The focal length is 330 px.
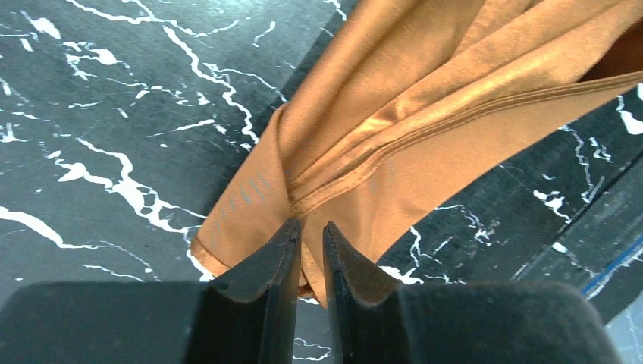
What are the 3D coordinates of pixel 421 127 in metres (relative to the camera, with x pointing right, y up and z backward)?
(0.051, 0.028, -0.157)

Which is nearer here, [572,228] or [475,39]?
[475,39]

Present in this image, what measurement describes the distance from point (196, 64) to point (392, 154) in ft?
0.334

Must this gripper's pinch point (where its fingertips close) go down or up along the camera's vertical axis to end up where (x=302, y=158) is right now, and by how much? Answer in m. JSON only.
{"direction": "up", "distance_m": 0.031}

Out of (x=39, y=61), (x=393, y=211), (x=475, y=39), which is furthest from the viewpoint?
(x=393, y=211)

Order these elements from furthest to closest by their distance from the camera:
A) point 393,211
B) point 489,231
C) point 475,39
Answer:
1. point 489,231
2. point 393,211
3. point 475,39

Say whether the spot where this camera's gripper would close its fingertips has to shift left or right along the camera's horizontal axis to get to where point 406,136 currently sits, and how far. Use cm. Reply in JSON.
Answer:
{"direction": "right", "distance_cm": 4.6}

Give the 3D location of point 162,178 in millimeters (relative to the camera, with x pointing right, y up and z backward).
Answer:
(-76, 3, -163)

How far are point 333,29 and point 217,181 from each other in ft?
0.304

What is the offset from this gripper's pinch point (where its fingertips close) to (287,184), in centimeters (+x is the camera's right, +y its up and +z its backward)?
(-1.2, 1.8, -1.6)

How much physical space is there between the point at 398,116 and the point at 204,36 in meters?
0.095

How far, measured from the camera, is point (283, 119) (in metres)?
0.148

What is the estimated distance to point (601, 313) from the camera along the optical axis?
0.898 ft

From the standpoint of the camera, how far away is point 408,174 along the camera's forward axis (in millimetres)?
173

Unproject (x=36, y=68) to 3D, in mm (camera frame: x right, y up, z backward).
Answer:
(-116, 48, -135)

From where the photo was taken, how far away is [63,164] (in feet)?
0.498

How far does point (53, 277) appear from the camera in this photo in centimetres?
17.4

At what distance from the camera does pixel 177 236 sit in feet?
0.582

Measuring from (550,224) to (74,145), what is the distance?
28.5cm

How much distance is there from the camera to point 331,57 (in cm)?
13.9

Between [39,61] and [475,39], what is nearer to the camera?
[39,61]

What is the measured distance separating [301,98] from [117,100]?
0.270ft

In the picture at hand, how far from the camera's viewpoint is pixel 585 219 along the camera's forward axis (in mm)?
227

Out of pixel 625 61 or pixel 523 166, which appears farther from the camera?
pixel 523 166

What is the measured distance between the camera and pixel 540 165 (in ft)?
0.657

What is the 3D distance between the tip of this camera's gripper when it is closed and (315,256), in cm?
3.2

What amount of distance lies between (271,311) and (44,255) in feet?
0.564
